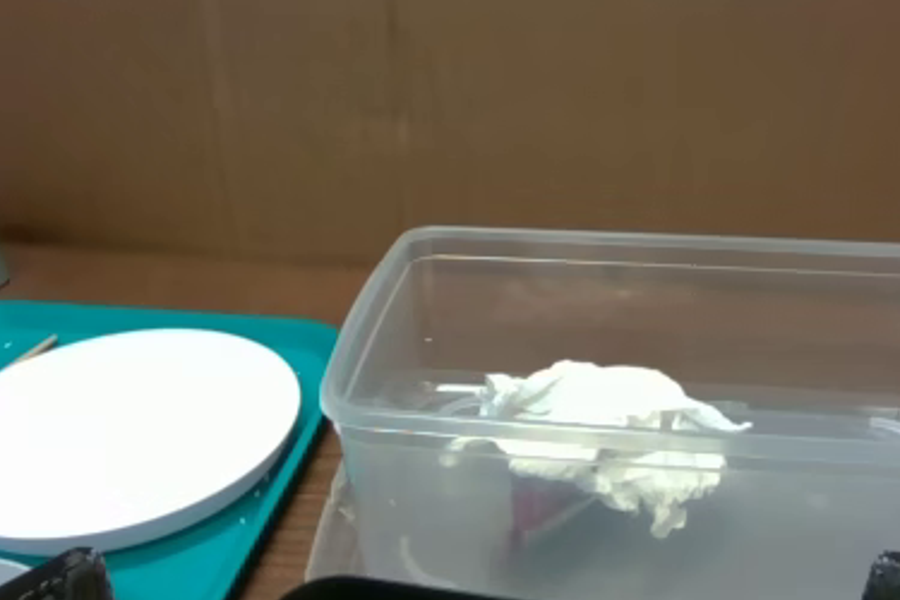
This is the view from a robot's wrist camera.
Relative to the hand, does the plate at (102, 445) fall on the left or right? Left.
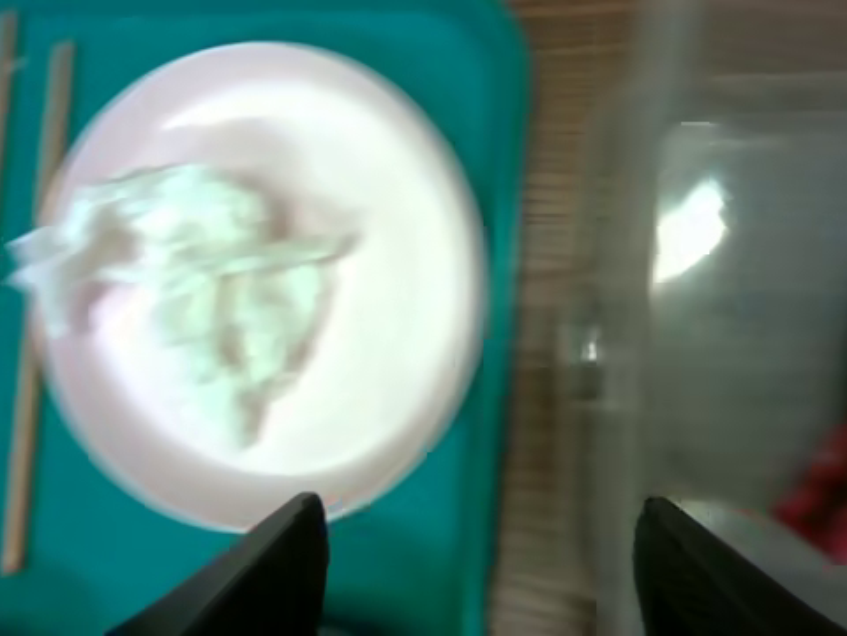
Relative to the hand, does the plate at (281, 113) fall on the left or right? Left.
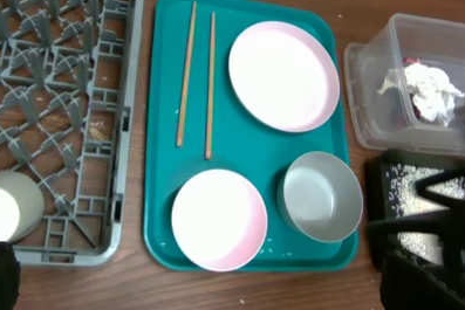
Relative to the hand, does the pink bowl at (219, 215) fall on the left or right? Right.
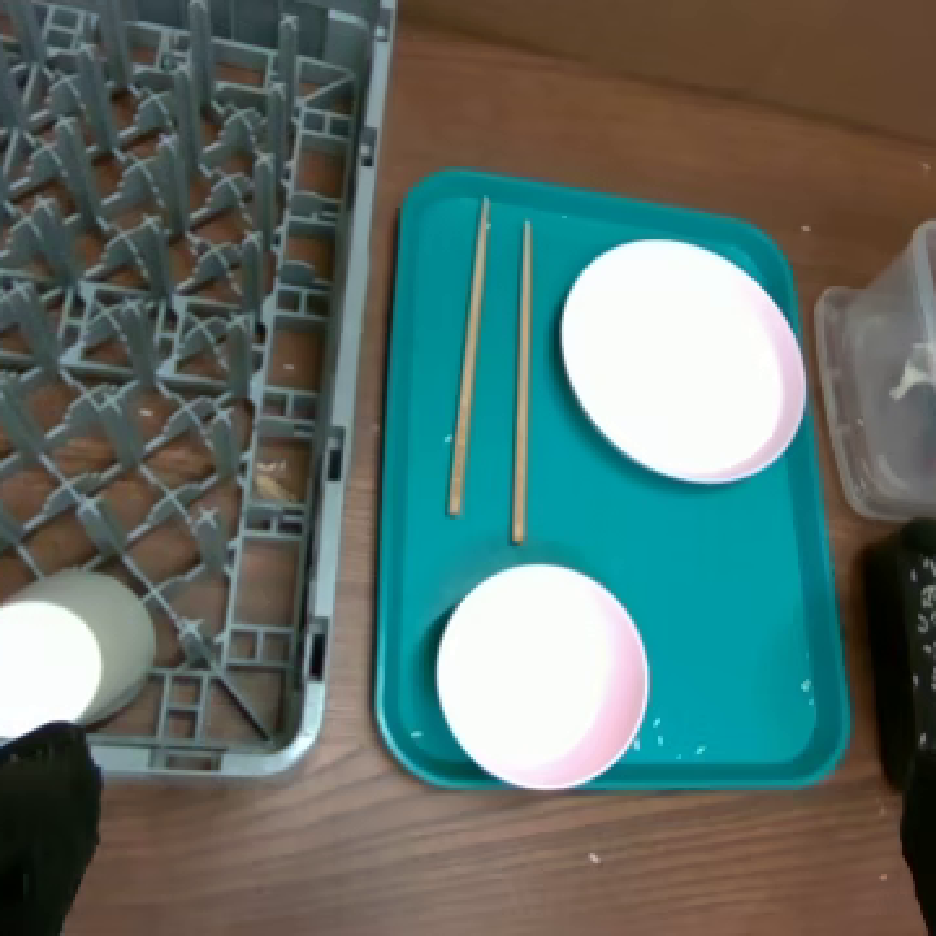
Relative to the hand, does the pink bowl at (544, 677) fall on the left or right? Right.
